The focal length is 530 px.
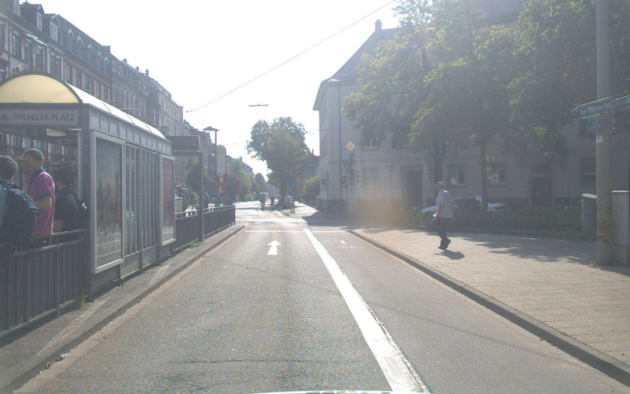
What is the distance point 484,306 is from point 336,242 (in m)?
10.7

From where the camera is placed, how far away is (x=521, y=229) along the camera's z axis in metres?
16.8

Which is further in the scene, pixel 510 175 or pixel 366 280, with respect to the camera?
pixel 510 175

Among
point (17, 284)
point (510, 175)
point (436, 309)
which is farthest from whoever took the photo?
point (510, 175)

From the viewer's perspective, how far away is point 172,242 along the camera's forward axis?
1195 centimetres

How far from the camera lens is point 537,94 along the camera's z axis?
1522 centimetres

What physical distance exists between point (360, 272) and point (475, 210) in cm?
1281

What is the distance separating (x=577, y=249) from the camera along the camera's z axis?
41.1ft

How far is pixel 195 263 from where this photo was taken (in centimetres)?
1220

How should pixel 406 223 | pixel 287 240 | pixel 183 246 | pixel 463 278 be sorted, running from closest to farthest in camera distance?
pixel 463 278
pixel 183 246
pixel 287 240
pixel 406 223

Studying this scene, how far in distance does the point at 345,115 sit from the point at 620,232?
1343 inches

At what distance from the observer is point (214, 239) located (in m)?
18.4

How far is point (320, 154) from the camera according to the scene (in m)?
54.9

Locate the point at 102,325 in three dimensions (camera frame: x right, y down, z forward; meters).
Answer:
(-2.51, 1.44, 6.10)

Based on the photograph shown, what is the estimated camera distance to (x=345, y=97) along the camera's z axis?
43.3m

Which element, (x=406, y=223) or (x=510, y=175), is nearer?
(x=406, y=223)

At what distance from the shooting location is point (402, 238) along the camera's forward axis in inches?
710

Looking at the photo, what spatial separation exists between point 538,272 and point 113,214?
738 cm

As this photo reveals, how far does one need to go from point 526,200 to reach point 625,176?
634 centimetres

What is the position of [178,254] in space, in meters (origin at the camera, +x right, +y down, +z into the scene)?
(-3.55, 1.45, 13.24)

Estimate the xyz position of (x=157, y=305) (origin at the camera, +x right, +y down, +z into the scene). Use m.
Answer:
(-2.34, 1.52, 7.59)

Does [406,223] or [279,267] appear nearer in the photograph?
[279,267]

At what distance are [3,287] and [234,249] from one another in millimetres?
10843
